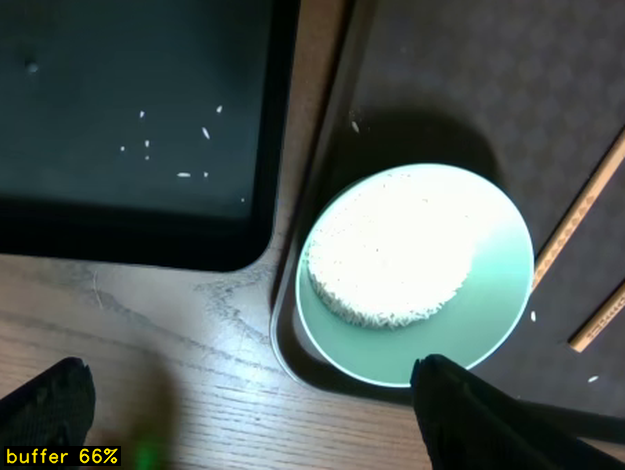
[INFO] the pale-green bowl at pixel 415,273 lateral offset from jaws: 10 centimetres to the right
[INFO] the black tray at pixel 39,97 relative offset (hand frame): 11 centimetres to the left / 3 centimetres up / 17 centimetres forward
